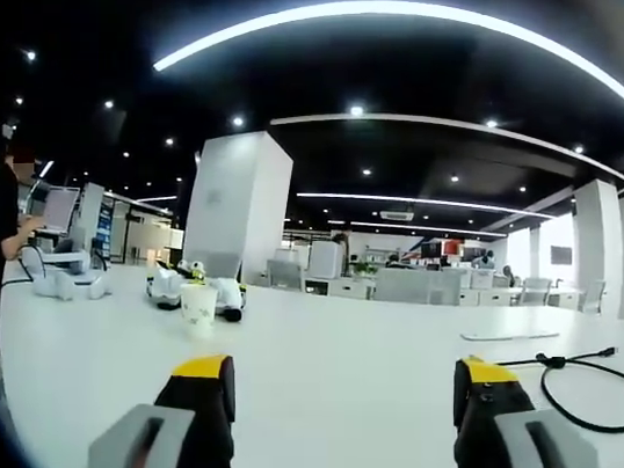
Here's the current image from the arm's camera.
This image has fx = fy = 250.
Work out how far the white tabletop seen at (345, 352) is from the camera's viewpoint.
I'd estimate 375 mm.
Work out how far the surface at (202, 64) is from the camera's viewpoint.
I'd estimate 2134 mm.
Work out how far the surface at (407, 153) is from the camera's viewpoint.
I'd estimate 3646 mm.
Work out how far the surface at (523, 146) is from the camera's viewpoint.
I'd estimate 2448 mm.
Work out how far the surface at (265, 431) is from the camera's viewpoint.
I'd estimate 152 mm.
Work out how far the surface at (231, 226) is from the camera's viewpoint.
I'd estimate 2876 mm.
